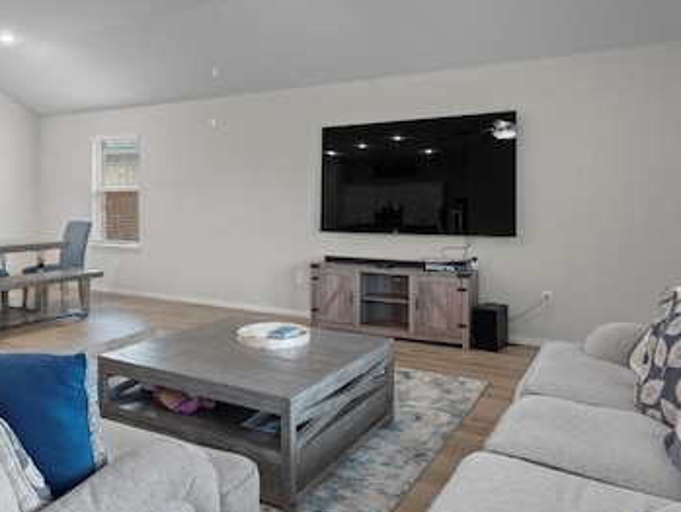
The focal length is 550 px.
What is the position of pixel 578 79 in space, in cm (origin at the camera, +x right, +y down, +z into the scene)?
(185, -141, 452)

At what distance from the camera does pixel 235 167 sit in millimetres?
5962

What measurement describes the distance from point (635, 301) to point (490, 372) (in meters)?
1.37

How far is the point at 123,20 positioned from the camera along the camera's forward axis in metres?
4.90

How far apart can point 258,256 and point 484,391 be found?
301 cm

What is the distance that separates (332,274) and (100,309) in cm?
259

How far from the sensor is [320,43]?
4.86 m

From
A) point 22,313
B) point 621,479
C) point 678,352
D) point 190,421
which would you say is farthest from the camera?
point 22,313

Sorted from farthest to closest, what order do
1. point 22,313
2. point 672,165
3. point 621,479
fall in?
1. point 22,313
2. point 672,165
3. point 621,479

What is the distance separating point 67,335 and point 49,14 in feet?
9.57

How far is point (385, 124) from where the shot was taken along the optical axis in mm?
5138

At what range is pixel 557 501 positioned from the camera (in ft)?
4.70

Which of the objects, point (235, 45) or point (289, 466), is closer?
point (289, 466)

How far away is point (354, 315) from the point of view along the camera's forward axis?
501 cm

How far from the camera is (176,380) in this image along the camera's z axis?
7.51 feet

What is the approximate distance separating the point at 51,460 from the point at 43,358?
8.5 inches

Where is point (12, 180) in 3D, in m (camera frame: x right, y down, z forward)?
(-4.46, -1.01, 6.99)

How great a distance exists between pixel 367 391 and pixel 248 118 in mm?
3862

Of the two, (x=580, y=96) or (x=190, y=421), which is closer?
(x=190, y=421)

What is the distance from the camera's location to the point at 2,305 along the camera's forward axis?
5405 mm

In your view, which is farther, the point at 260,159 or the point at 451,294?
the point at 260,159

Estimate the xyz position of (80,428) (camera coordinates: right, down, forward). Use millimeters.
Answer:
(-570, 375, 1187)

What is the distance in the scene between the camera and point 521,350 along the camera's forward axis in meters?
4.60
